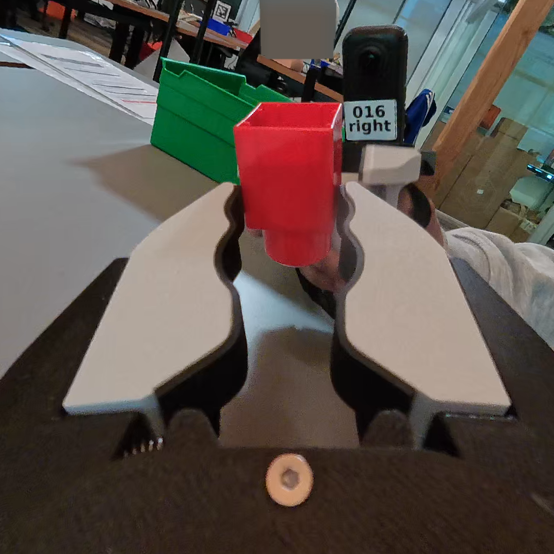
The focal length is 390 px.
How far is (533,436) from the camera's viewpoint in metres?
0.06

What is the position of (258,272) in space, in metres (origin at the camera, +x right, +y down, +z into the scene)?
(-0.015, -0.007, 0.336)

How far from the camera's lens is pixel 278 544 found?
0.05 meters

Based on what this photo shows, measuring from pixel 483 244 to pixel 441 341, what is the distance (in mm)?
291

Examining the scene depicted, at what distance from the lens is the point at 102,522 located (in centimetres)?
5.3

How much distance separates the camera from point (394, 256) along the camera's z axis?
9.1 cm

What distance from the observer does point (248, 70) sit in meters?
3.39

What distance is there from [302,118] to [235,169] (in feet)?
1.03

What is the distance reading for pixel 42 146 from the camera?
360 mm

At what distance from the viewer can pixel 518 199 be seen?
4.74 metres

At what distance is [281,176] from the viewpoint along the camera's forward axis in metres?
0.12

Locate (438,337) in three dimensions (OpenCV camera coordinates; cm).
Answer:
(3.0, 1.1, 7.5)

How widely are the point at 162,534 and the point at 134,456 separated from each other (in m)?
0.01

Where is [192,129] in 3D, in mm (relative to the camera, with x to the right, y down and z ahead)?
(-97, -173, 435)

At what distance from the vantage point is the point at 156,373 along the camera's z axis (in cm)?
7.2
